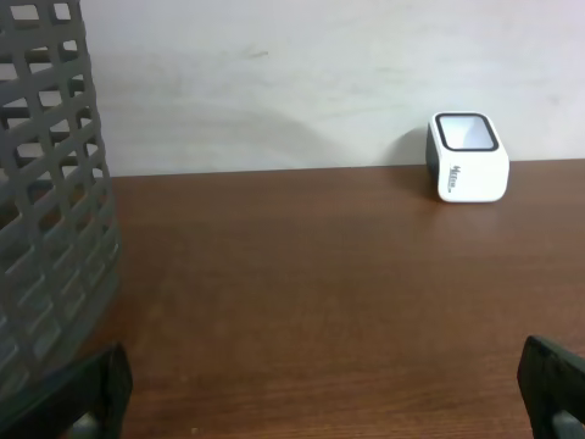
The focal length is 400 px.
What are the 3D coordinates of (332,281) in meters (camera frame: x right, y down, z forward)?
(0.040, 0.061, 0.390)

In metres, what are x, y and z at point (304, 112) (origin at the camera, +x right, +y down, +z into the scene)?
(0.019, -0.161, 0.602)

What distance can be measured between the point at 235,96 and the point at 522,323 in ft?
1.555

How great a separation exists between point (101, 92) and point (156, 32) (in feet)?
0.399

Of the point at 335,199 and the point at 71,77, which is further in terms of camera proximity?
the point at 335,199

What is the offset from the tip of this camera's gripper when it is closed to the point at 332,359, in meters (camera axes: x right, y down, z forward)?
(0.024, 0.075, 0.213)

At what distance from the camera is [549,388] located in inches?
2.97

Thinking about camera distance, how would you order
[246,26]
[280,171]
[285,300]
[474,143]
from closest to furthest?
[285,300], [474,143], [246,26], [280,171]

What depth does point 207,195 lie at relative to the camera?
572mm

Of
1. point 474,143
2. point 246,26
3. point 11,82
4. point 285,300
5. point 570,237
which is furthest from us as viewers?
point 246,26

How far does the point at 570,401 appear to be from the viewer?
6.9cm

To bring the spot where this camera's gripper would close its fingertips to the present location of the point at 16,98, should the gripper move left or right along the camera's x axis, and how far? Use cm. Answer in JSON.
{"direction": "left", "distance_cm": 15.5}

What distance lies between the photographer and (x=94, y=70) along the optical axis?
581mm

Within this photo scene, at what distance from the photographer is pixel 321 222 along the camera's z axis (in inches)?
19.31

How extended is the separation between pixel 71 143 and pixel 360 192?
0.367 m

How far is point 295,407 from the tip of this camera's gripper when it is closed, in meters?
0.203

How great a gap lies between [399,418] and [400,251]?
0.199 meters

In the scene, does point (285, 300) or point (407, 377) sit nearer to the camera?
point (407, 377)

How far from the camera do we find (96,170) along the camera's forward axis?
0.364 meters

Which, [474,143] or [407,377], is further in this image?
[474,143]

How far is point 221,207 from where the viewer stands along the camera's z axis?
537 millimetres

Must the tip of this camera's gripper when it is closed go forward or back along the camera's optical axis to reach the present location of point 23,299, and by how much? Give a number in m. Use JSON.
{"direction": "forward", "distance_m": 0.152}

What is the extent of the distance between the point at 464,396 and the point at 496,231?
0.806 feet

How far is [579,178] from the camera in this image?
55.9 cm

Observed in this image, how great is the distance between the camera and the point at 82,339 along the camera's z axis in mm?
326

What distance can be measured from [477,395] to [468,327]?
67 mm

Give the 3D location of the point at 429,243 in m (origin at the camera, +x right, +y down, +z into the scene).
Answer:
(0.155, 0.027, 0.436)
